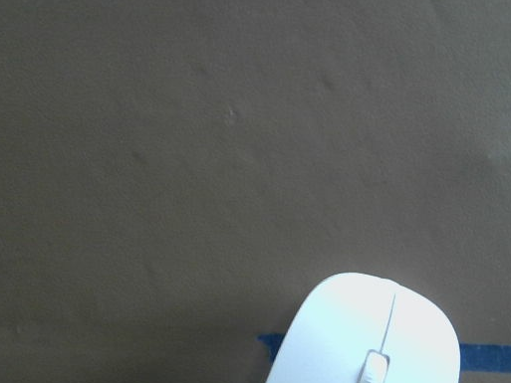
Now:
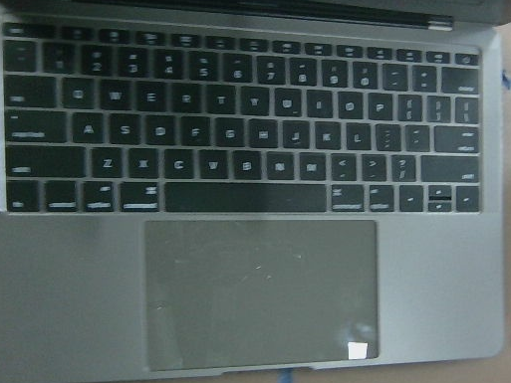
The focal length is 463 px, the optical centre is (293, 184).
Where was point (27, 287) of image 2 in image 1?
out of view
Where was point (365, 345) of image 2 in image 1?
out of view
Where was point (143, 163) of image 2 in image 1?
out of view
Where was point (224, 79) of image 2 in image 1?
out of view
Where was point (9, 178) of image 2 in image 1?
out of view
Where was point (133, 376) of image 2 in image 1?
out of view
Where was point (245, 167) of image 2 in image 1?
out of view
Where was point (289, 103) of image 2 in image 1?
out of view
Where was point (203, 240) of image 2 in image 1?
out of view
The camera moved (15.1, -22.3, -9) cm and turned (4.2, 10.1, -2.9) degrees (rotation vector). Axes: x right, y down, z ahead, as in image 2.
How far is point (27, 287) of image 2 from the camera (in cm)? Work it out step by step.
Same point in image 1: out of view, so can't triangulate
Depth ≈ 24.7 cm
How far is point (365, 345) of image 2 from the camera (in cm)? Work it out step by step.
Same point in image 1: out of view, so can't triangulate
Depth ≈ 28.3 cm
